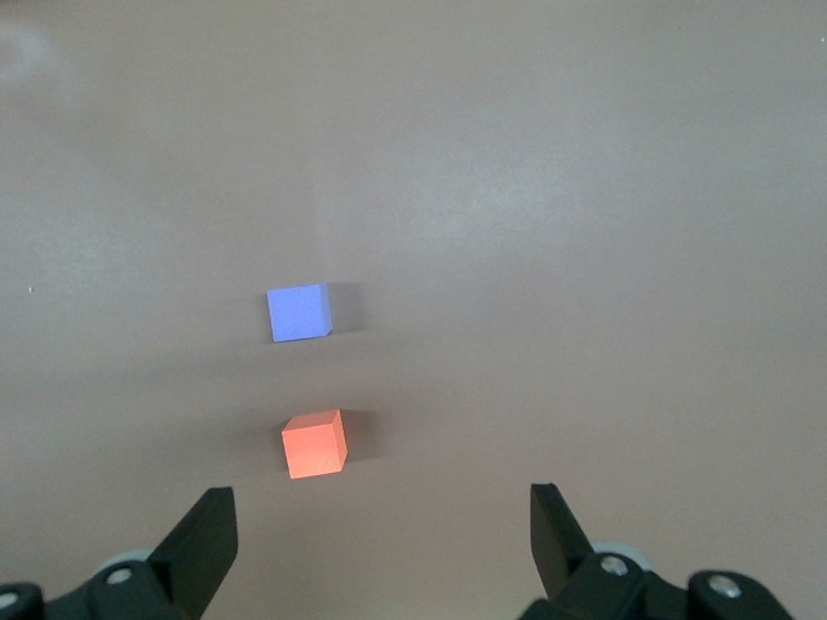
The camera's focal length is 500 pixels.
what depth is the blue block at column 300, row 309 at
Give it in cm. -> Approximately 57.1 cm
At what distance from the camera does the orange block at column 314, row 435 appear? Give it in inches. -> Approximately 23.3 in
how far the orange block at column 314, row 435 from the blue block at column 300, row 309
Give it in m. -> Approximately 0.152 m
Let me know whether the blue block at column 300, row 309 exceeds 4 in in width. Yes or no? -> No
